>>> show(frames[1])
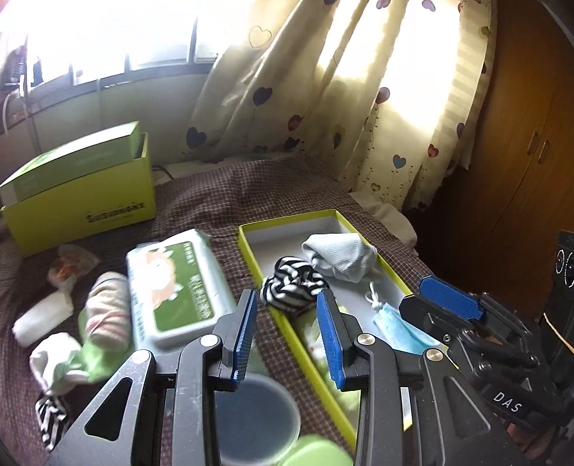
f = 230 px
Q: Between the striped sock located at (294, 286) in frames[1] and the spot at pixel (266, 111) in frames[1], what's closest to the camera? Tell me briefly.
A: The striped sock located at (294, 286) in frames[1] is nearer.
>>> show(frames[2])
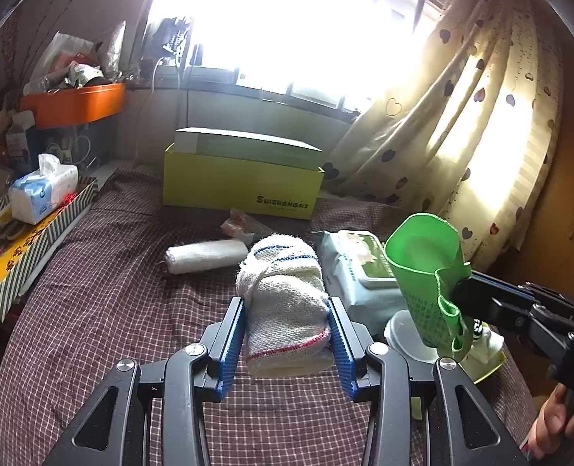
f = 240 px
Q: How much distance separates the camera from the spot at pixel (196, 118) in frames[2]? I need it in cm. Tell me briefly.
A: Roughly 50.6 centimetres.
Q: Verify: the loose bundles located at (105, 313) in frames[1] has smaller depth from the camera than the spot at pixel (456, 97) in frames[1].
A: Yes
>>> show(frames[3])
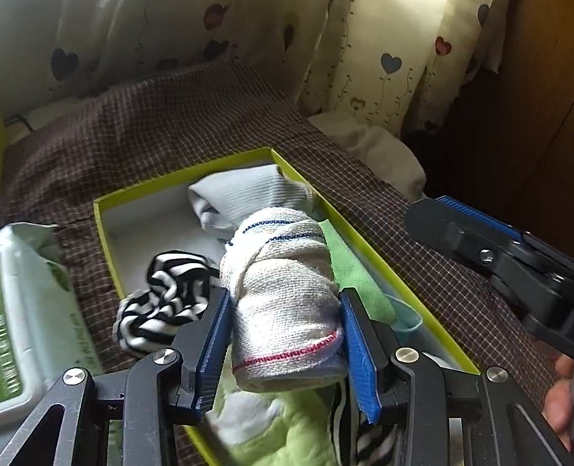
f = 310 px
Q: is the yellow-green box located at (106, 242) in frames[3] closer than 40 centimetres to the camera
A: Yes
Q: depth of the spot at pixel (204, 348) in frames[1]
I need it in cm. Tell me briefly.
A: 7.2 centimetres from the camera.
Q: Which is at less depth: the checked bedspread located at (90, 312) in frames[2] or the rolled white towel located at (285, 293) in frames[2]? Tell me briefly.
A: The rolled white towel, by the look of it.
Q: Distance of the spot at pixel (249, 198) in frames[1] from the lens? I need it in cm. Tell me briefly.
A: Roughly 35.5 centimetres.
